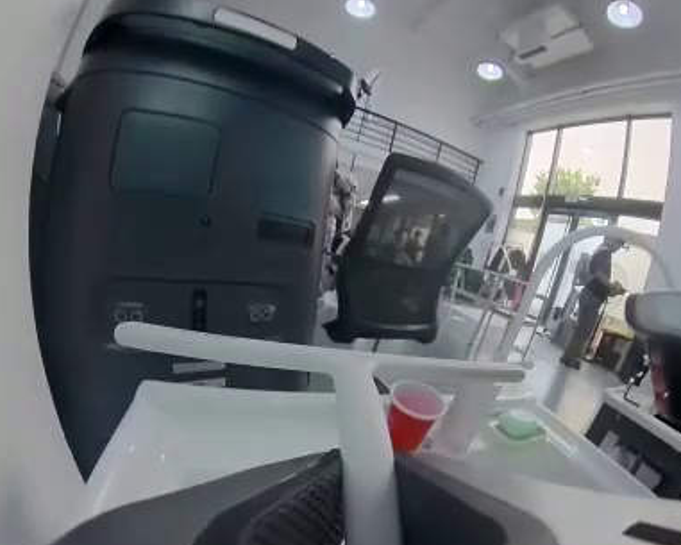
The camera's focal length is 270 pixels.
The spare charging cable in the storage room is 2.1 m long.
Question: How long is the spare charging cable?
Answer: 2.1 m

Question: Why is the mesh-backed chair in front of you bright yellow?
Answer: The mesh-backed chair isn't yellow; it's black.

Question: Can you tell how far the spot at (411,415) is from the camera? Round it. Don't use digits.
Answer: twenty-seven centimetres

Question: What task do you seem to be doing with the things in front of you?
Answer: Handling or carrying items on a white tray

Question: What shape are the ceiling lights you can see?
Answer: Round

